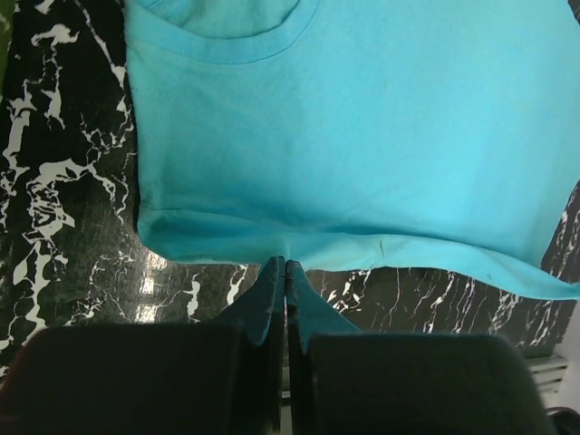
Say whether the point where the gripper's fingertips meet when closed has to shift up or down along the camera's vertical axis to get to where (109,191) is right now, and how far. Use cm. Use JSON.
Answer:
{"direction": "up", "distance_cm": 3.9}

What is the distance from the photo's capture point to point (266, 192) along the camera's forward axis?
0.945ft

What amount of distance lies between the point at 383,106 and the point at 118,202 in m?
0.24

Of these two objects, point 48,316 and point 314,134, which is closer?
point 48,316

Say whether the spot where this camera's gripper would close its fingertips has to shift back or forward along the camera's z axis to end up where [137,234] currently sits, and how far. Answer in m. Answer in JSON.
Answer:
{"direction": "forward", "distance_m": 0.097}

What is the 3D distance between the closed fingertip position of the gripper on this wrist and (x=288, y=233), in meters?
0.15

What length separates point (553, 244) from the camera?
0.57m

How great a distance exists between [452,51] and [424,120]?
0.08 metres

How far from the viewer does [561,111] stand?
19.01 inches

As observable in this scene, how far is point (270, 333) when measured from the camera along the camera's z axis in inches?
2.85

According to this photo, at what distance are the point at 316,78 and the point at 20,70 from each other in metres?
0.20

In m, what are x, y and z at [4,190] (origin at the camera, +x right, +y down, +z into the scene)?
(-0.167, -0.018, 0.204)

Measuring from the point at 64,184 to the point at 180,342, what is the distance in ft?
0.75

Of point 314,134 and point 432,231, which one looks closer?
point 314,134

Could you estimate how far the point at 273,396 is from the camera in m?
0.06

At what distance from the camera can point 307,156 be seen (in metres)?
0.30

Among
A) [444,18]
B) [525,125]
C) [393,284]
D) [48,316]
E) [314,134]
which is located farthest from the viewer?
[525,125]

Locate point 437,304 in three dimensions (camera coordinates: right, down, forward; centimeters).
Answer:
(18.6, 10.6, 44.9)

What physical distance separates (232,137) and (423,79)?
20.4cm

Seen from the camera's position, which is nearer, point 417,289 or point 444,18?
point 444,18

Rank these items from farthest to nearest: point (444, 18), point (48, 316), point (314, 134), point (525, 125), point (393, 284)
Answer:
point (525, 125), point (393, 284), point (444, 18), point (314, 134), point (48, 316)

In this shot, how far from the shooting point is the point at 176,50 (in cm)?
22.7

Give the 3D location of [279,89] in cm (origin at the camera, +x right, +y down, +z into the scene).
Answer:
(-0.9, -10.1, 27.1)

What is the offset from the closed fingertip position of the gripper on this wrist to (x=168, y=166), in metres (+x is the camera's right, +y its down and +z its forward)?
(-0.083, -0.057, 0.095)

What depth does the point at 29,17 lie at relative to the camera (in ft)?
0.63

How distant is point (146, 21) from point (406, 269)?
33.9 centimetres

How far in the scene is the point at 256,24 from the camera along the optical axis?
25.0 cm
